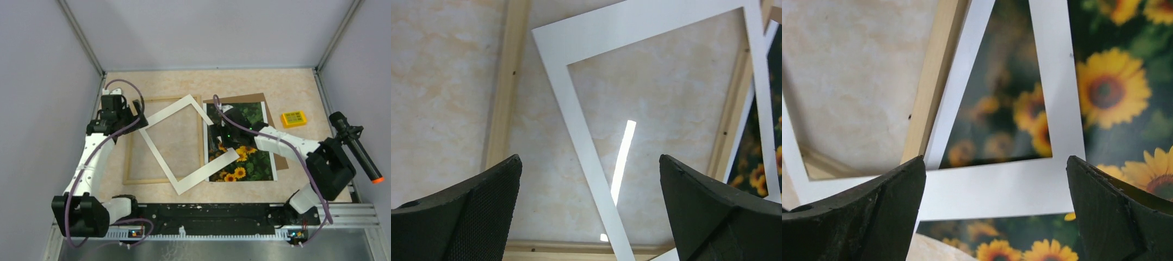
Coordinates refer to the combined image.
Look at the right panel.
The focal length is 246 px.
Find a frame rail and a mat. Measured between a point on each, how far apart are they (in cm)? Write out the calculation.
Frame rail: pixel (935, 74), depth: about 19.5 cm
Mat: pixel (1003, 129), depth: about 20.7 cm
Gap across the image: about 7.0 cm
Depth gap = 20.7 - 19.5 = 1.2 cm
Distance = sqrt(gap across the image^2 + depth gap^2) = sqrt(7.0^2 + 1.2^2) = 7.1 cm
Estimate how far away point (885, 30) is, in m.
0.21
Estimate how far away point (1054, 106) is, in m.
0.19
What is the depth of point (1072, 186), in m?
0.14
